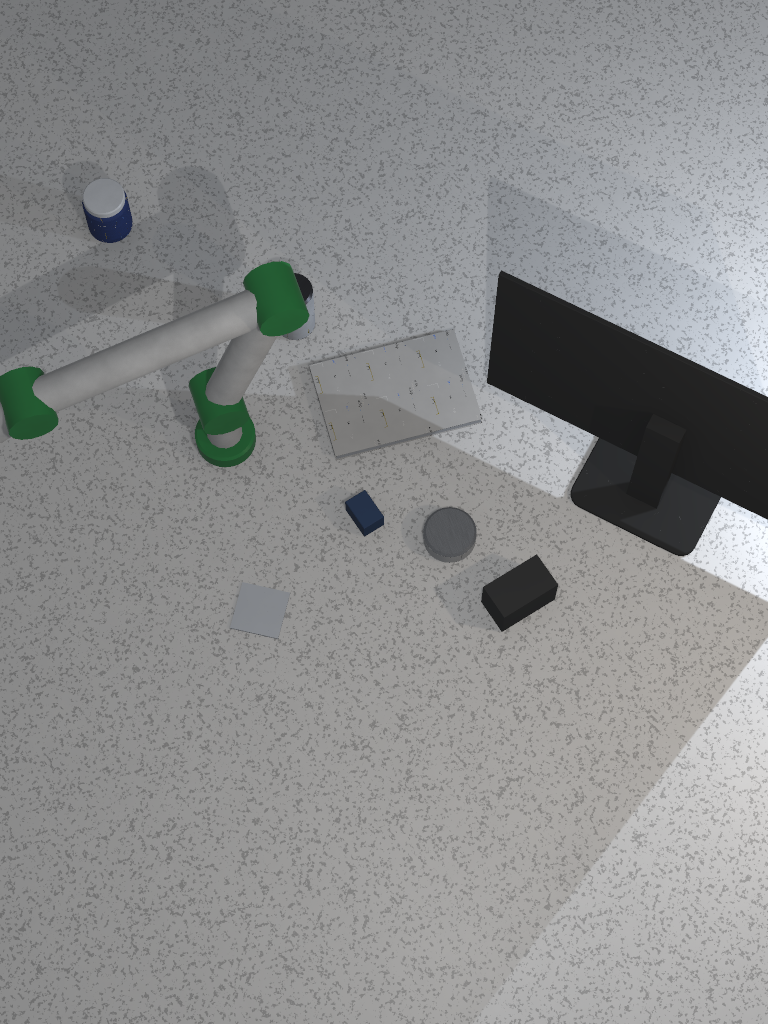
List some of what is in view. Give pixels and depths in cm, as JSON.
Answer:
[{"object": "block", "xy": [519, 593], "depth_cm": 315.4}, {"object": "can", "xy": [449, 534], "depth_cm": 323.0}]

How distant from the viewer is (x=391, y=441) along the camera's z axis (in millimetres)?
3308

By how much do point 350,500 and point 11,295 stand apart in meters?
0.694

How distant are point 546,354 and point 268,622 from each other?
0.614 meters

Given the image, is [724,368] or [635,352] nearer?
[635,352]

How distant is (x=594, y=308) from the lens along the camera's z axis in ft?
11.198

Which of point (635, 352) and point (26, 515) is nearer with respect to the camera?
point (635, 352)

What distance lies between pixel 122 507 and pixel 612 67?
1174mm

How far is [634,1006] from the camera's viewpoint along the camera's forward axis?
9.840ft

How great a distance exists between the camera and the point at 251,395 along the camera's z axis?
3356 mm

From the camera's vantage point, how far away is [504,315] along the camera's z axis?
3.006m

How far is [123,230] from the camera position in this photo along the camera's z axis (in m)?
3.433

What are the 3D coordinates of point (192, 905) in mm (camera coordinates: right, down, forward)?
(-288, 592, 3053)

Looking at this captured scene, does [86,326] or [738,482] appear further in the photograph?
[86,326]

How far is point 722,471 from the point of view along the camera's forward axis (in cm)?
309.4

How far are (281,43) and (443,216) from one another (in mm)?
450

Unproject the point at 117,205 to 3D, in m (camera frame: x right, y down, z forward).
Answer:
(-0.443, -0.509, 3.372)

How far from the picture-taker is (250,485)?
3.298 m
